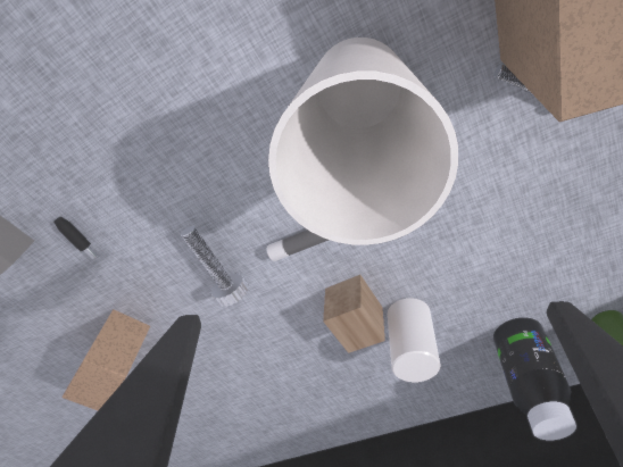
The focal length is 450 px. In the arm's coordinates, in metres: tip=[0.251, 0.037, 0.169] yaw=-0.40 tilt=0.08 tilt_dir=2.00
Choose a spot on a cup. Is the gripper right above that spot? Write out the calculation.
Cup: at (363, 148)
Spot straight below the gripper: (361, 78)
Gap right in the image ~ 0.001 m
Gap up in the image ~ -0.033 m
Image right, in the arm's axes = (cos(yaw), sin(yaw)) = (cos(-0.40), sin(-0.40)) = (0.921, -0.389)
Image up, in the arm's axes = (-sin(yaw), cos(yaw)) = (0.389, 0.921)
Move = gap right * image right + gap up * image up = 0.001 * (0.921, -0.389) + (-0.033) * (0.389, 0.921) = (-0.012, -0.031) m
Target = tip + move = (0.251, 0.037) + (-0.012, -0.031) = (0.239, 0.006) m
Distance to move = sqrt((-0.012)**2 + (-0.031)**2) = 0.033 m
Lined up (within 0.02 m)? 0.033 >= 0.02, so no
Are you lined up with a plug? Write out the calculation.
Plug: at (74, 236)
Spot straight below the gripper: (361, 78)
Gap right in the image ~ -0.217 m
Gap up in the image ~ -0.109 m
Image right, in the arm's axes = (cos(yaw), sin(yaw)) = (cos(-0.40), sin(-0.40)) = (0.921, -0.389)
Image up, in the arm's axes = (-sin(yaw), cos(yaw)) = (0.389, 0.921)
Move = gap right * image right + gap up * image up = -0.217 * (0.921, -0.389) + (-0.109) * (0.389, 0.921) = (-0.242, -0.016) m
Target = tip + move = (0.251, 0.037) + (-0.242, -0.016) = (0.009, 0.021) m
Distance to move = sqrt((-0.242)**2 + (-0.016)**2) = 0.243 m
Lined up (within 0.02 m)? 0.243 >= 0.02, so no
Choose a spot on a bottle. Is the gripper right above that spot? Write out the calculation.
Bottle: at (534, 377)
Spot straight below the gripper: (361, 78)
Gap right in the image ~ 0.133 m
Gap up in the image ~ -0.206 m
Image right, in the arm's axes = (cos(yaw), sin(yaw)) = (cos(-0.40), sin(-0.40)) = (0.921, -0.389)
Image up, in the arm's axes = (-sin(yaw), cos(yaw)) = (0.389, 0.921)
Move = gap right * image right + gap up * image up = 0.133 * (0.921, -0.389) + (-0.206) * (0.389, 0.921) = (0.042, -0.241) m
Target = tip + move = (0.251, 0.037) + (0.042, -0.241) = (0.293, -0.204) m
Distance to move = sqrt(0.042**2 + (-0.241)**2) = 0.245 m
Lined up (within 0.02 m)? 0.245 >= 0.02, so no
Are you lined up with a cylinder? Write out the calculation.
Cylinder: at (412, 341)
Spot straight below the gripper: (361, 78)
Gap right in the image ~ 0.039 m
Gap up in the image ~ -0.180 m
Image right, in the arm's axes = (cos(yaw), sin(yaw)) = (cos(-0.40), sin(-0.40)) = (0.921, -0.389)
Image up, in the arm's axes = (-sin(yaw), cos(yaw)) = (0.389, 0.921)
Move = gap right * image right + gap up * image up = 0.039 * (0.921, -0.389) + (-0.180) * (0.389, 0.921) = (-0.034, -0.181) m
Target = tip + move = (0.251, 0.037) + (-0.034, -0.181) = (0.217, -0.144) m
Distance to move = sqrt((-0.034)**2 + (-0.181)**2) = 0.184 m
Lined up (within 0.02 m)? 0.184 >= 0.02, so no
